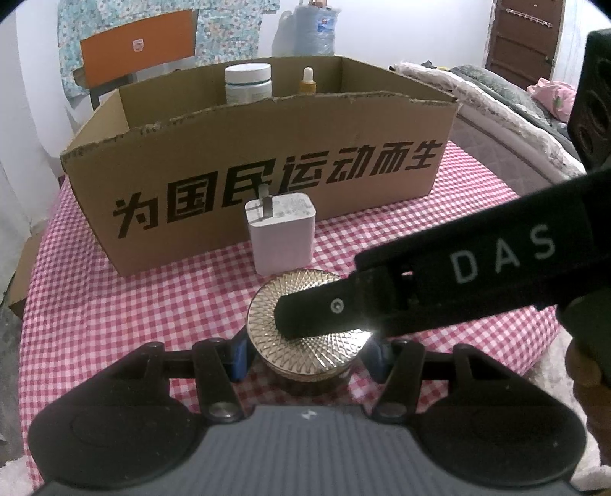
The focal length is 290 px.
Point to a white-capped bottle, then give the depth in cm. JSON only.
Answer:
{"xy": [248, 82], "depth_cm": 26.0}

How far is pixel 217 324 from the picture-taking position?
0.177m

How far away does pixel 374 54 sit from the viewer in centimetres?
173.9

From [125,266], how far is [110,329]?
0.051 metres

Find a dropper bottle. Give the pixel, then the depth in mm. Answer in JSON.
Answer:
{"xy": [307, 82], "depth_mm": 302}

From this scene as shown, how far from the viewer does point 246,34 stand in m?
1.344

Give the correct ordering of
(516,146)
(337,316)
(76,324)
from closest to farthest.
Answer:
1. (337,316)
2. (76,324)
3. (516,146)

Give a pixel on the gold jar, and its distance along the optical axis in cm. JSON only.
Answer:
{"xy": [308, 357], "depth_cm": 11.5}

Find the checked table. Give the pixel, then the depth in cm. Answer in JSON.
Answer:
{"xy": [115, 305], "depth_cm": 18.0}

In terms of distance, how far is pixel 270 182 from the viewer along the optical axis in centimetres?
19.5

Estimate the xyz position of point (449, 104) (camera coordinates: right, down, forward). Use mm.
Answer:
(125, -137, 199)

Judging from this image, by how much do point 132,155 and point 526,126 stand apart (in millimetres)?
689

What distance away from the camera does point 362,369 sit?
0.160 metres

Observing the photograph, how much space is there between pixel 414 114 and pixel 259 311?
7.50 inches

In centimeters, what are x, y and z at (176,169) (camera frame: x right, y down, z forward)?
(-8.1, -5.6, 15.7)

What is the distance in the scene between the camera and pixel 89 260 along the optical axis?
0.206 m

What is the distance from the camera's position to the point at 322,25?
50.62 inches

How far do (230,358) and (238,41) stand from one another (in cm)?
194.0

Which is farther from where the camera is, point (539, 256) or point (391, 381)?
point (391, 381)

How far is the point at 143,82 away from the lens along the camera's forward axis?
0.254 m

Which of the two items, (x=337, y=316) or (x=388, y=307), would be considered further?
(x=337, y=316)
